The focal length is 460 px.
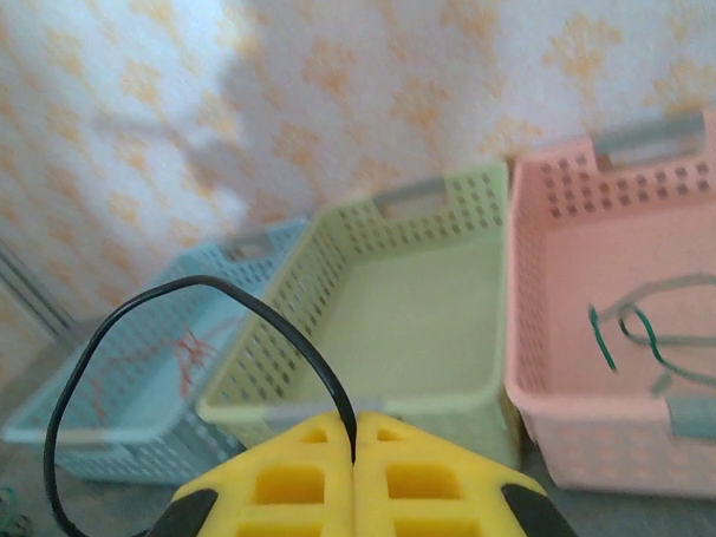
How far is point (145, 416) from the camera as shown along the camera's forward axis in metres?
0.478

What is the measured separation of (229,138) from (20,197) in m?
0.378

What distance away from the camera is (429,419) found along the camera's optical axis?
0.248 meters

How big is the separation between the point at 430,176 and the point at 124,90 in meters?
0.359

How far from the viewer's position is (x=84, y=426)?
0.452 m

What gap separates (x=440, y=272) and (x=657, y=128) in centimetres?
22.6

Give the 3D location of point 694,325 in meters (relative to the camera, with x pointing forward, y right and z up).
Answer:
(0.306, 0.223, -0.038)

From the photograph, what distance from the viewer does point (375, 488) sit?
0.065 meters

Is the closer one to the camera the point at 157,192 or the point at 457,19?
the point at 457,19

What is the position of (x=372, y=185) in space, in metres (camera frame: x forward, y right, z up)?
(0.506, 0.016, 0.091)

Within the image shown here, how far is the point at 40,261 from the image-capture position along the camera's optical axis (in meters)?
0.738

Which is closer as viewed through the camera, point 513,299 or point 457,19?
point 513,299

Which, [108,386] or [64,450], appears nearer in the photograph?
[64,450]

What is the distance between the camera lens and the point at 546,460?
246 mm

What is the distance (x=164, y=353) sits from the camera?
550 millimetres

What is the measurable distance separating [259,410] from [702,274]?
0.329 m

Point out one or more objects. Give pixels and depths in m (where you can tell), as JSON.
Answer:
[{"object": "dark green cable", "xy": [639, 335]}, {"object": "pink basket", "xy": [633, 259], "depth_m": 0.379}, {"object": "green basket", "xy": [433, 323], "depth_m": 0.414}]

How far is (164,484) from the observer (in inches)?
15.04
